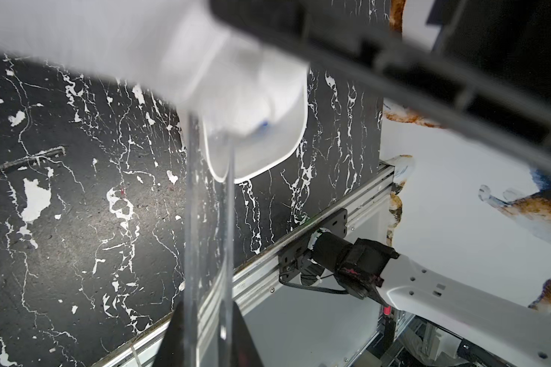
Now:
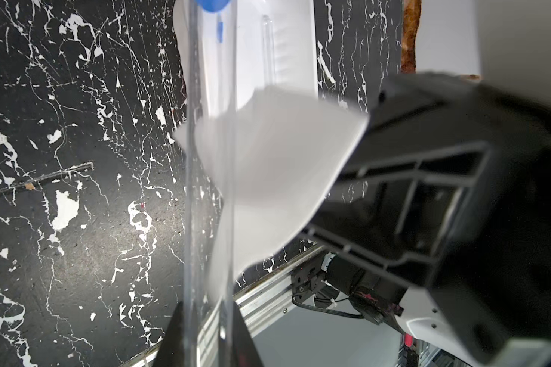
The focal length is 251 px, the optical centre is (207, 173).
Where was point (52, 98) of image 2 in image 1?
[11, 73]
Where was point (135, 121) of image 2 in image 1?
[109, 100]
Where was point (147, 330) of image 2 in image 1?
[133, 319]
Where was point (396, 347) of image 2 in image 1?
[375, 316]
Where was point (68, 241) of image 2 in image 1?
[42, 233]
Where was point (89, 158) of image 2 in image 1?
[60, 141]
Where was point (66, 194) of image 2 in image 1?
[36, 182]
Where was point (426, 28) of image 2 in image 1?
[414, 1]
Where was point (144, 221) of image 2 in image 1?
[125, 208]
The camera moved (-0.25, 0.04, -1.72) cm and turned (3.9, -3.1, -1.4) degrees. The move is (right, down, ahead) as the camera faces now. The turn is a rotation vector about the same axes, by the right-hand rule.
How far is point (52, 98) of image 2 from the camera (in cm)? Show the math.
Same point in image 1: (11, 73)
Lens distortion: small, but non-square pixels can throw off triangulation
Estimated depth ≈ 24.5 cm
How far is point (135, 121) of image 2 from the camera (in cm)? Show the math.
Same point in image 1: (109, 100)
Lens distortion: small
With the camera's turn undone = (109, 100) rotated by (-3.9, 3.1, 1.4) degrees = (127, 117)
Shift in x = 127 - 135 = -8 px, too small to triangulate
Estimated depth ≈ 28.5 cm
